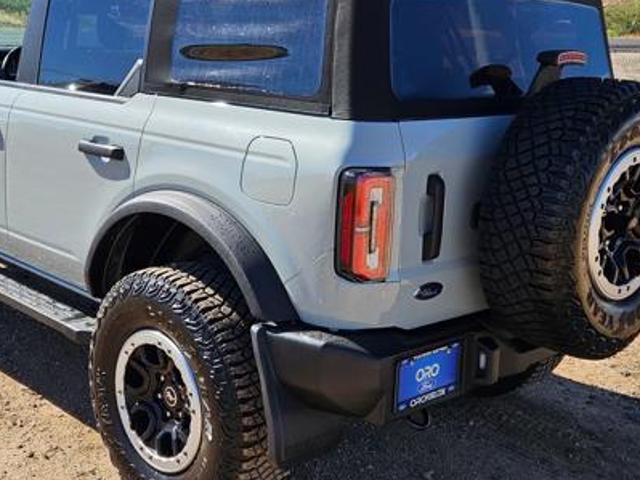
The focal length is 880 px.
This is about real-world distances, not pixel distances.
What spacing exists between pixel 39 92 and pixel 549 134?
2.16 m

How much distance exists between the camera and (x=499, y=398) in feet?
14.0

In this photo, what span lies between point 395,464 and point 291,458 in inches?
39.3

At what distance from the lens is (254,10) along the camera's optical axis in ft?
9.53

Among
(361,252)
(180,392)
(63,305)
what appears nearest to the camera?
(361,252)

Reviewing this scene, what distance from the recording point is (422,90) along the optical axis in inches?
108

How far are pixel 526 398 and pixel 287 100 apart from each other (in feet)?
7.29

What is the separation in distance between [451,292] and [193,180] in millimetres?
920

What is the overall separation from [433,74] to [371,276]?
2.28 ft

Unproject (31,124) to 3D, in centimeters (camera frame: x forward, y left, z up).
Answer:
(362, 121, 48)

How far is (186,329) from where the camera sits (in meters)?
2.83

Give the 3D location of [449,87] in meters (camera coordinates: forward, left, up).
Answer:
(2.84, -0.42, 0.49)

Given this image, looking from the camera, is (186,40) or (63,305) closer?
(186,40)

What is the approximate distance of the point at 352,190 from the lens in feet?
8.23

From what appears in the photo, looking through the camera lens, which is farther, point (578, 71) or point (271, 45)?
point (578, 71)

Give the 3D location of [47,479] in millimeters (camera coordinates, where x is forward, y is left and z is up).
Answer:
(3392, 1051, -920)

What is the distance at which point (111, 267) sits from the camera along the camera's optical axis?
11.2 feet

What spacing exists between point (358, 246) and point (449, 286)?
16.4 inches

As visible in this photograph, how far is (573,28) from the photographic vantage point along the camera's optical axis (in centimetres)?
350

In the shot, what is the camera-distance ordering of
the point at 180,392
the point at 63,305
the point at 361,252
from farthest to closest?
the point at 63,305 → the point at 180,392 → the point at 361,252

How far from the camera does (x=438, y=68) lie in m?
2.82

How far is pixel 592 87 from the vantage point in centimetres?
278
